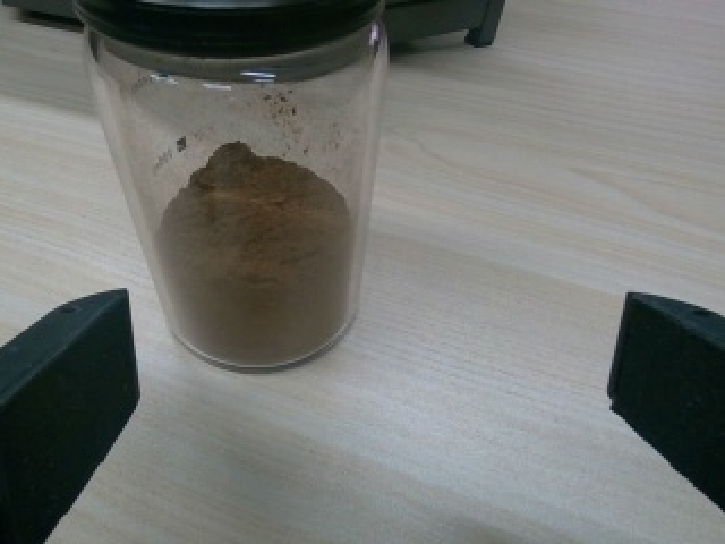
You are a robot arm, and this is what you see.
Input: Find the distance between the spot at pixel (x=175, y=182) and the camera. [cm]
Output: The depth is 12.4cm.
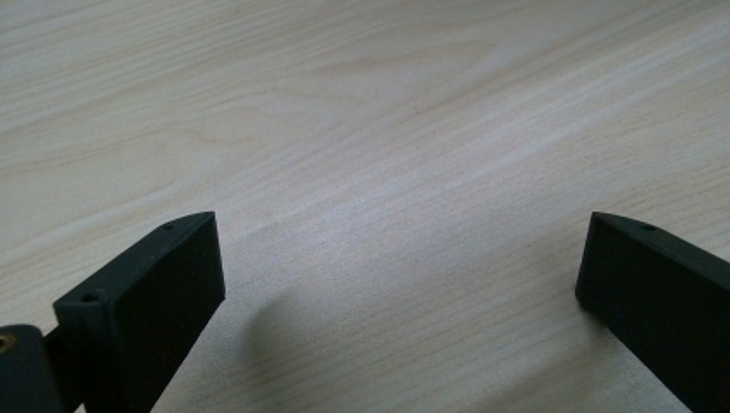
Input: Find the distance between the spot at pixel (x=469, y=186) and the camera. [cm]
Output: The depth is 15.3cm.
